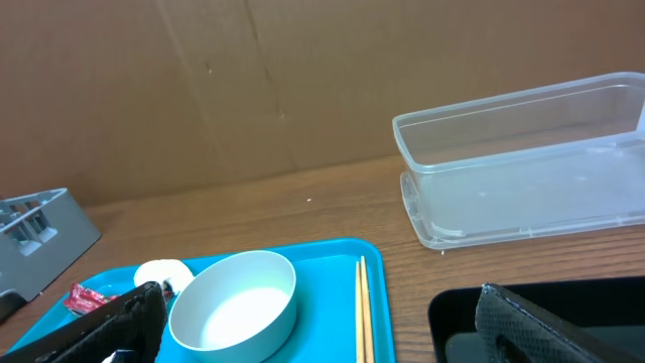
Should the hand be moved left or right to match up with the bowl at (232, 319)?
left
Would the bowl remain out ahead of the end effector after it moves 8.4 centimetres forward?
yes
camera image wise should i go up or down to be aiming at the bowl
down
